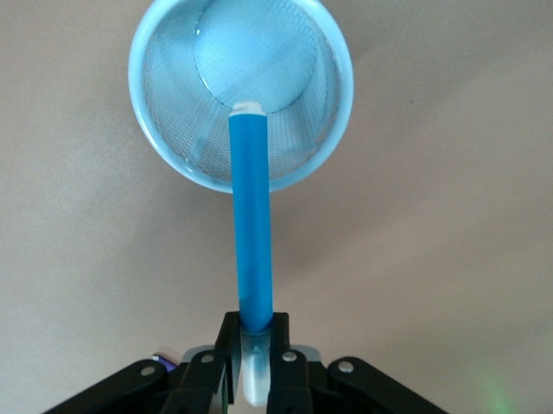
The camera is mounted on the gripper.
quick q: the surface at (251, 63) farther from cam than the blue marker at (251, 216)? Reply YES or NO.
YES
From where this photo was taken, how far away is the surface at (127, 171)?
26.6 centimeters
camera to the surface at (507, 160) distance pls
25.1 centimeters
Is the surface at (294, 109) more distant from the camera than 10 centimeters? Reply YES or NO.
YES
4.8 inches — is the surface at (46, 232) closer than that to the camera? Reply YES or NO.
NO
